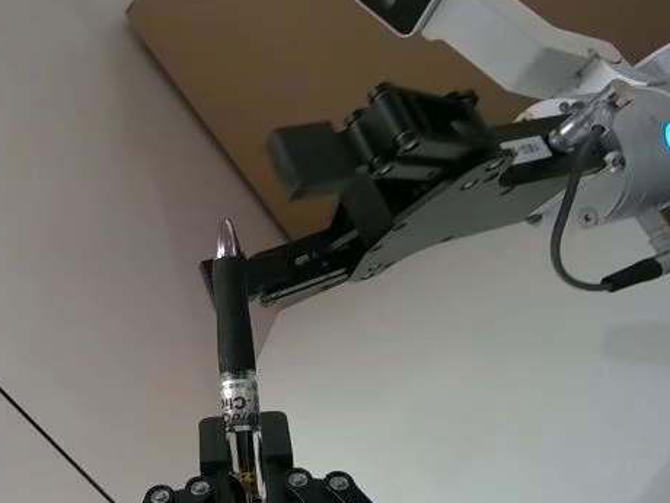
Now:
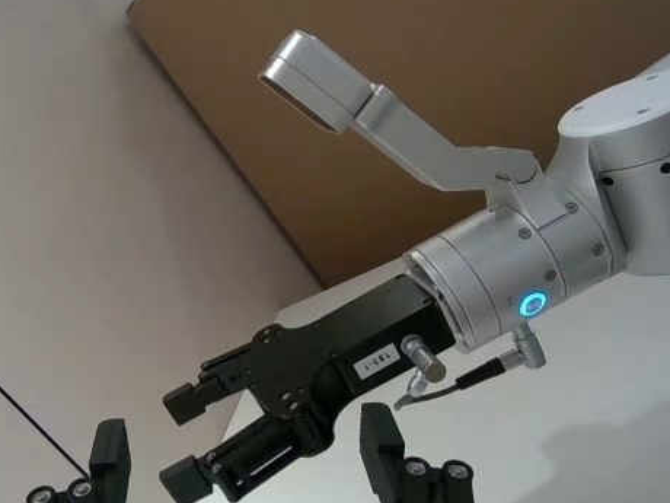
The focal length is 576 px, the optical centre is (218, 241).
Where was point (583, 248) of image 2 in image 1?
moved
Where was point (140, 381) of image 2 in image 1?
[141, 382]
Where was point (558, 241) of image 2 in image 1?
moved
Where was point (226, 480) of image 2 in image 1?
moved
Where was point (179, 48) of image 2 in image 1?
[179, 49]
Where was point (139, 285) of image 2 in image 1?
[139, 285]
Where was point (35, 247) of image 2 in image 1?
[36, 248]
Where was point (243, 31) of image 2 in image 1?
[244, 31]
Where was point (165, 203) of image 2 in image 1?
[165, 204]
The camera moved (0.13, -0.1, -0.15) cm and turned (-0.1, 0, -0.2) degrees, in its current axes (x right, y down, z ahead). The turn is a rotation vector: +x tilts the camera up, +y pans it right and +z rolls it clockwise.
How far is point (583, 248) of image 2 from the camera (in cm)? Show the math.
Match in image 1: it moved, so can't triangulate
Depth ≈ 25.5 cm
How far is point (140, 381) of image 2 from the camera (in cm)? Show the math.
Match in image 1: (141, 382)
Lens distortion: small
Without the rotation = (141, 382) rotated by (0.1, 0, 0.2) degrees = (141, 381)
Disparity in x = 141 - 140 = 1 px, too small to triangulate
Depth ≈ 65.1 cm
